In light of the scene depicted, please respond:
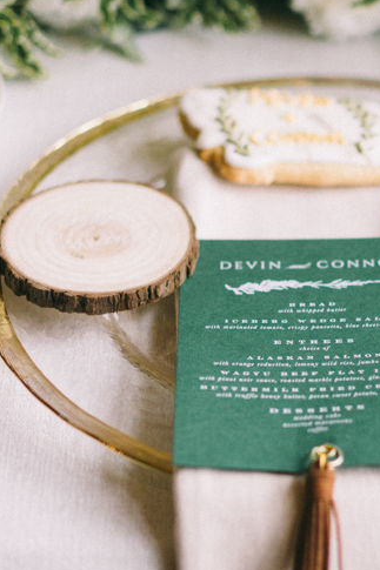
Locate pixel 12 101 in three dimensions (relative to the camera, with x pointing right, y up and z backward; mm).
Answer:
(-162, 169, -920)

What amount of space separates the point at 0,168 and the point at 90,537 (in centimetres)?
38

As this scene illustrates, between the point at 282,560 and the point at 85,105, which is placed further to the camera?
the point at 85,105

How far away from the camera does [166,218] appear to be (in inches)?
27.1

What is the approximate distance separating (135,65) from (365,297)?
16.5 inches

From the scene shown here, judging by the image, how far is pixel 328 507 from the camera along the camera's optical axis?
20.1 inches

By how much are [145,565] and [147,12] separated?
608mm

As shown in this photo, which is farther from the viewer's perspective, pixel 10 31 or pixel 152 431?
pixel 10 31

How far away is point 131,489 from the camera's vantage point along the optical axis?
1.90ft

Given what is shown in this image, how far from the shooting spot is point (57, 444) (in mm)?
610

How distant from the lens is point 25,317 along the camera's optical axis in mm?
682

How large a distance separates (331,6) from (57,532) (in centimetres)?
60

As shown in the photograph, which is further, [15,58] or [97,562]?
[15,58]

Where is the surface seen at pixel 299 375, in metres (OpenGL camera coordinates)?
(0.07, -0.06, -0.60)

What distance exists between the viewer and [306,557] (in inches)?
19.7

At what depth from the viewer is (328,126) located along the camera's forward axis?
78cm

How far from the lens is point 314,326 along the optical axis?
2.09 ft

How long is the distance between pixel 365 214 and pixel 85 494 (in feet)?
1.00

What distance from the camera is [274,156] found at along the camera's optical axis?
76cm

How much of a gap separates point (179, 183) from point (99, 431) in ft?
0.77

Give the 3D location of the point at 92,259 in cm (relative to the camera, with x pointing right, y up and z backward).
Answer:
(-6, 2, -66)
